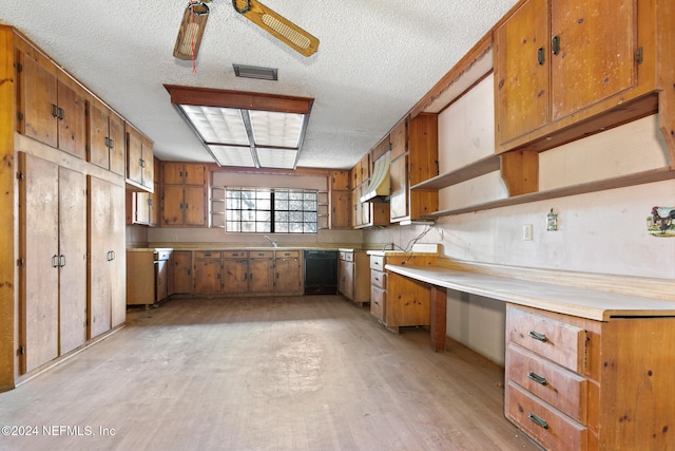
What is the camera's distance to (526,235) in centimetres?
229

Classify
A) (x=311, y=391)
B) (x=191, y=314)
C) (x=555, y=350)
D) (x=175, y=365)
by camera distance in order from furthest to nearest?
1. (x=191, y=314)
2. (x=175, y=365)
3. (x=311, y=391)
4. (x=555, y=350)

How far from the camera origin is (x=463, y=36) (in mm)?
2311

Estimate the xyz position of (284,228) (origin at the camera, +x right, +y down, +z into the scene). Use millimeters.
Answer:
(-1073, 64, 6680)

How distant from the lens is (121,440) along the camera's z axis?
1688 mm

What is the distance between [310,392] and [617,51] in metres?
2.45

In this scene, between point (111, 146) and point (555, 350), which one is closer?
point (555, 350)

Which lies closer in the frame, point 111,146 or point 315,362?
point 315,362

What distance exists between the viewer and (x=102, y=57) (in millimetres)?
2619

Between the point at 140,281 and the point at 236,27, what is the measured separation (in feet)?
13.1

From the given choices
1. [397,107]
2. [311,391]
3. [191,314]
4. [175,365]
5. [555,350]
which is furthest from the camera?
[191,314]

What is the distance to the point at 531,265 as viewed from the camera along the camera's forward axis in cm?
224

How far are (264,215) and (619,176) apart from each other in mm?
5849

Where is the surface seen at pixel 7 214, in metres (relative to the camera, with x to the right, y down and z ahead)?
(-2.23, -0.07, 2.25)

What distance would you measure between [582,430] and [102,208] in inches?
163

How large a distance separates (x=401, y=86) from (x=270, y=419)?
2835 mm

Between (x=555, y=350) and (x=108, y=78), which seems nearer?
(x=555, y=350)

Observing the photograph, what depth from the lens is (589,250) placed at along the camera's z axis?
1.82 meters

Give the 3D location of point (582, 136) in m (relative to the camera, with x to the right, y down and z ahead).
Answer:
(1.37, -0.49, 1.85)

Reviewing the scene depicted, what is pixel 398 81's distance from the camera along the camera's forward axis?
2982 mm

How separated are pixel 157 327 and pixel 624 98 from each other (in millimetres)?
4457

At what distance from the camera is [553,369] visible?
146 cm

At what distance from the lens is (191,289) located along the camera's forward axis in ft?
18.7
